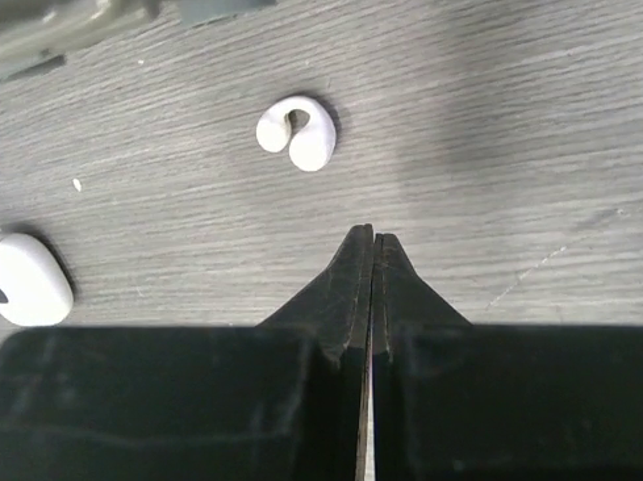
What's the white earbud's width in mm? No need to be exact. 18 mm.
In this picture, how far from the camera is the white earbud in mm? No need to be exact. 170 mm.
